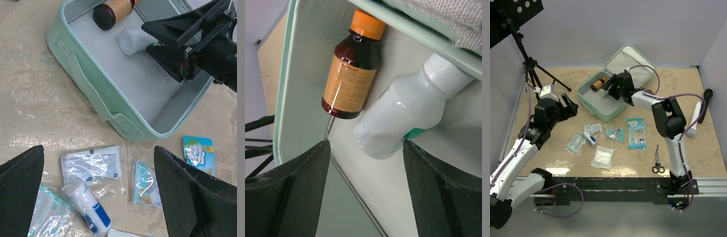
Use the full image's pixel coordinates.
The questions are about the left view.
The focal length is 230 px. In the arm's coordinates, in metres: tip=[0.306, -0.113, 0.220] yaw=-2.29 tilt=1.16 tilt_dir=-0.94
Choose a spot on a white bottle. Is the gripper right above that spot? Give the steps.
White bottle: at (131, 39)
Going straight down, the gripper lands at: (39, 163)
Offset right in the image ≈ 0.132 m
Offset up in the image ≈ 0.212 m
Image right, in the arm's axes = (cos(yaw), sin(yaw)) = (cos(-2.29), sin(-2.29)) = (-0.659, -0.752)
Image up, in the arm's axes = (-sin(yaw), cos(yaw)) = (0.752, -0.659)
Move = offset right · image right + offset up · image up = 0.132 · (-0.659, -0.752) + 0.212 · (0.752, -0.659) = (0.072, -0.239) m
Goal = tip + move = (0.306, -0.113) + (0.072, -0.239) = (0.378, -0.352) m
Distance to move = √(0.072² + (-0.239)²) = 0.250 m
Lined up (within 0.02 m)? 0.250 ≥ 0.02, so no
